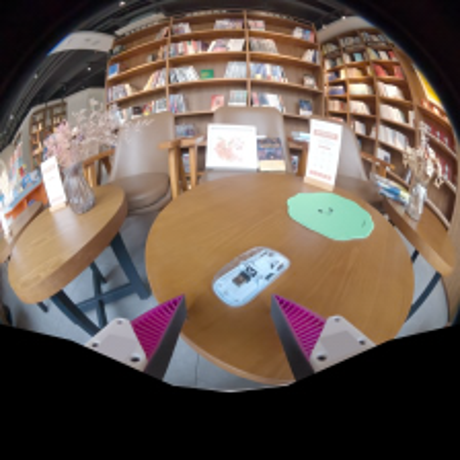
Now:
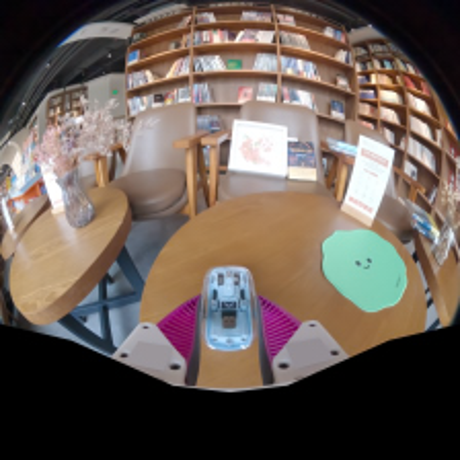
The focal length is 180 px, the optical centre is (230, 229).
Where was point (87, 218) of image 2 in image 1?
[88, 205]
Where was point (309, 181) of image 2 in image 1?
[278, 171]
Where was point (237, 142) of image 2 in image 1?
[212, 143]
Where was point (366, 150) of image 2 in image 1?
[318, 130]
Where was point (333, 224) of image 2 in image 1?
[298, 191]
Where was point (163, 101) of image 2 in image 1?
[141, 113]
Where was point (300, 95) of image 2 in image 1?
[269, 98]
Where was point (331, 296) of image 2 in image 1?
[298, 229]
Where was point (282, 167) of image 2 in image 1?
[253, 161]
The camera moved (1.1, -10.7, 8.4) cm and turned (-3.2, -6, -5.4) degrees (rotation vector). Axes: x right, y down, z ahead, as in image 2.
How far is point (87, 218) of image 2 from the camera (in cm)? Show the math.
Same point in image 1: (88, 205)
Lens distortion: too large to triangulate
Estimated depth ≈ 36.3 cm
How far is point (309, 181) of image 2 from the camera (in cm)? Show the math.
Same point in image 1: (278, 171)
Lens distortion: too large to triangulate
Estimated depth ≈ 82.2 cm
